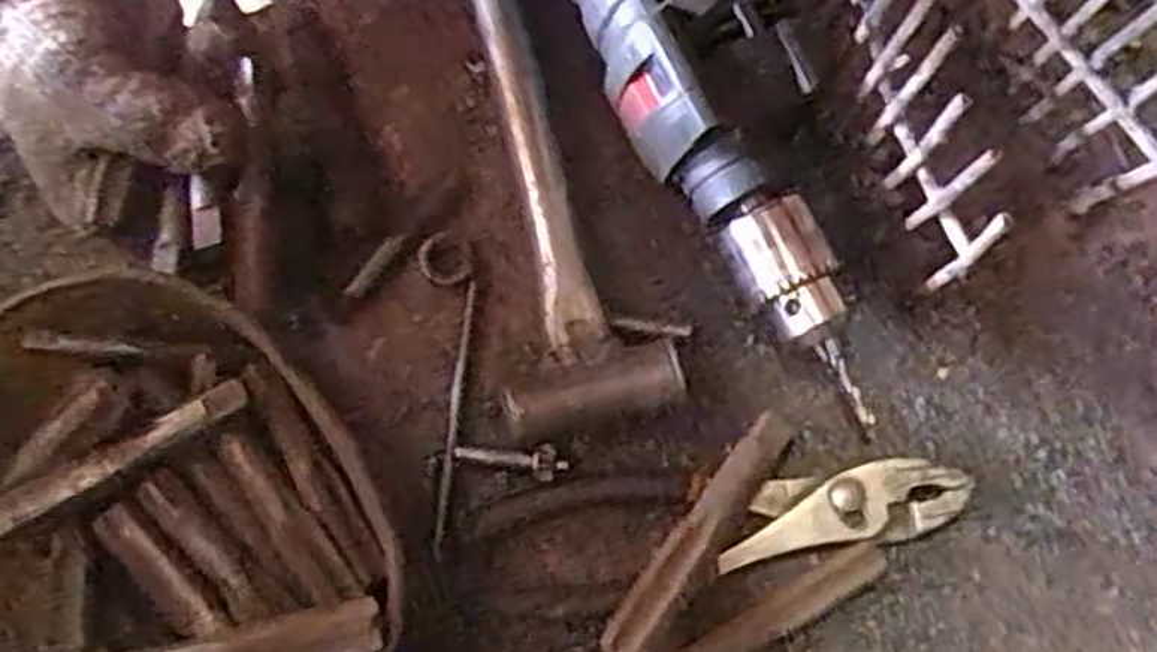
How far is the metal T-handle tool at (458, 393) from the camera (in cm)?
42.2
